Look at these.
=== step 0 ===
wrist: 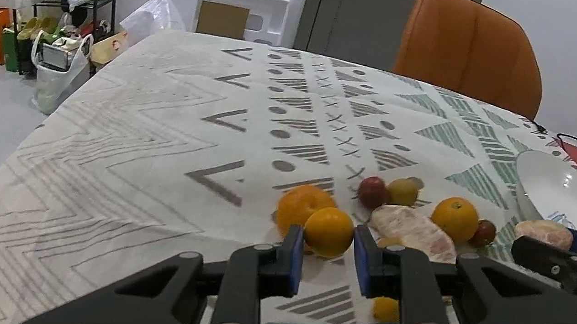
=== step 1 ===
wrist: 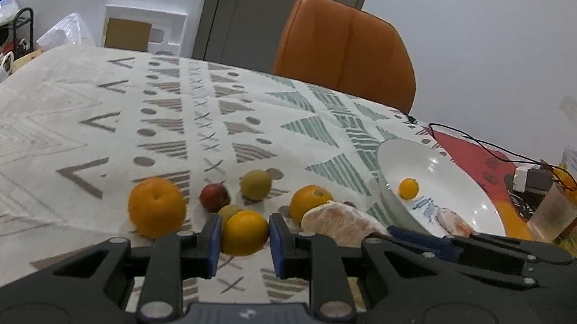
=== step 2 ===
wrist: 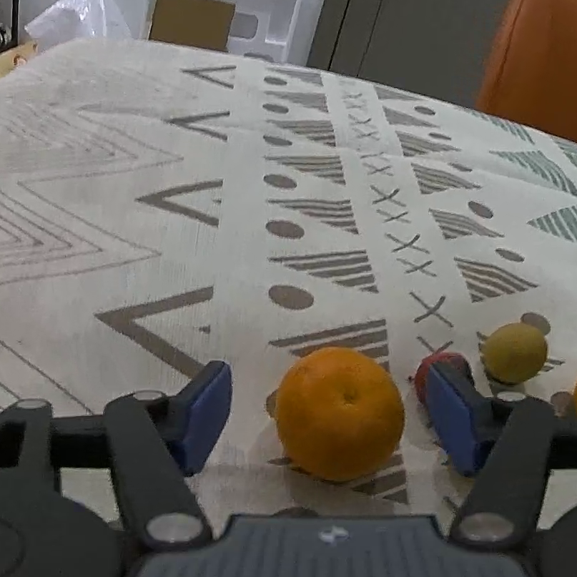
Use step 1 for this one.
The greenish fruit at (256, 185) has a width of 2.7 cm.
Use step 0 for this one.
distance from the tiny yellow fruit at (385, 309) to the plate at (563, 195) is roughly 33.2 cm
